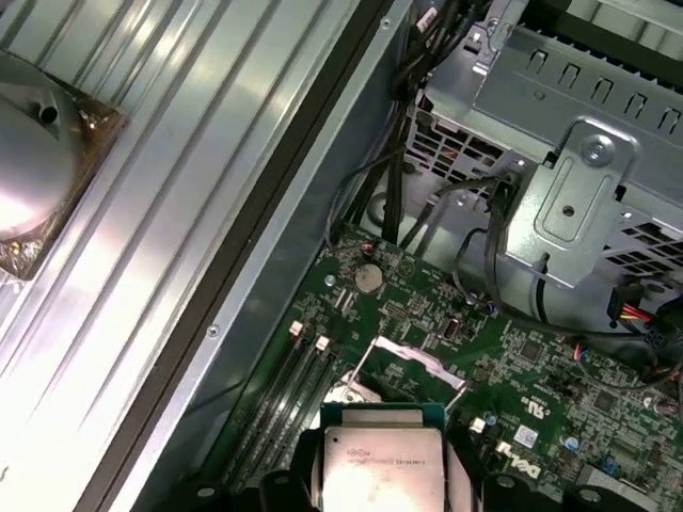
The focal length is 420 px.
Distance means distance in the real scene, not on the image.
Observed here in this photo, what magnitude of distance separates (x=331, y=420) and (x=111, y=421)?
0.875 feet

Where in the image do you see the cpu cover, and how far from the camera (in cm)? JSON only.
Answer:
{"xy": [415, 361], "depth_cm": 29.5}

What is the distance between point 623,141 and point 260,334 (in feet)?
0.776

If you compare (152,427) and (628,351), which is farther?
(628,351)

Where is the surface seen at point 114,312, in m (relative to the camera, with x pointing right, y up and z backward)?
(-0.184, -0.041, -0.343)

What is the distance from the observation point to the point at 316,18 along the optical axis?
35.8 centimetres

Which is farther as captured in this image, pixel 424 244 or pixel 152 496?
pixel 424 244

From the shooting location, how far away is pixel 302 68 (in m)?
0.354

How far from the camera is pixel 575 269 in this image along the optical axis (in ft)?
0.711

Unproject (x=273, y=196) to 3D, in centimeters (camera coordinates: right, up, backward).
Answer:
(-2.5, 2.5, -16.0)

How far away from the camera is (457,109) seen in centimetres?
23.2

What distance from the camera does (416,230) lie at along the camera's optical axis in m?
0.318

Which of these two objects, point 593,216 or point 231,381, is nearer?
point 593,216

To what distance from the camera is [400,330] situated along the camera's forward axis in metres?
0.298

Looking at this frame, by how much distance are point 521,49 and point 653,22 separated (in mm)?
181

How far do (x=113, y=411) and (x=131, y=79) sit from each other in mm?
277

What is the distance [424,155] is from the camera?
0.294 m

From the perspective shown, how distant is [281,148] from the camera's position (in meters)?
0.162
